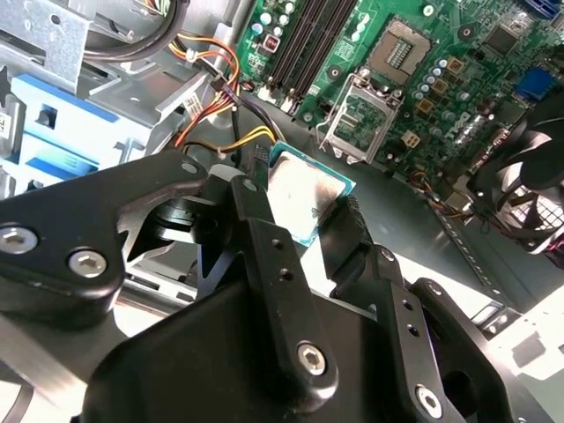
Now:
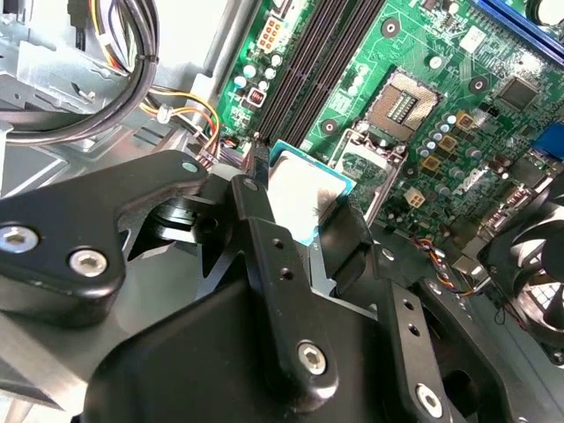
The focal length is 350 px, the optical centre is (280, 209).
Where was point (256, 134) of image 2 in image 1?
[270, 78]
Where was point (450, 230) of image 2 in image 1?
[443, 171]
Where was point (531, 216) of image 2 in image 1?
[513, 145]
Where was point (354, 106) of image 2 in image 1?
[357, 52]
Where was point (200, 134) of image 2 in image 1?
[221, 77]
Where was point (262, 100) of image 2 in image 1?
[276, 45]
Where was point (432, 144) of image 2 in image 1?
[425, 87]
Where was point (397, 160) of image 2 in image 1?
[394, 103]
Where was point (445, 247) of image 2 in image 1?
[439, 189]
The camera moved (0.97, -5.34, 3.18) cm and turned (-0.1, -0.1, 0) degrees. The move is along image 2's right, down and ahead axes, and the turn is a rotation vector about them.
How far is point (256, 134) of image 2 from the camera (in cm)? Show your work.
Match in image 1: (270, 78)
Lens distortion: small
With the camera's turn undone = (270, 78) rotated by (0.1, 0.1, 0) degrees = (271, 77)
Shift in y = 77 - 134 = -57 px
Pixels from centre = 77 - 209 = -132 px
Depth = (focal length * move down - pixels from centre * move ahead) / shift = (350 * (-5.34) - (-132) * 3.18) / (-57) = (-1869 - (-419.76)) / (-57) = -1449.24 / (-57) = 25.4 cm
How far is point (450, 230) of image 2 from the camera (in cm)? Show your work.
Match in image 1: (443, 171)
Lens distortion: small
With the camera's turn undone = (443, 171) rotated by (0.1, 0.1, 0) degrees = (444, 170)
Shift in y = 170 - 230 = -60 px
Pixels from centre = 170 - 209 = -39 px
Depth = (focal length * move down - pixels from centre * move ahead) / shift = (350 * (-5.34) - (-39) * 3.18) / (-60) = (-1869 - (-124.02)) / (-60) = -1744.98 / (-60) = 29.1 cm
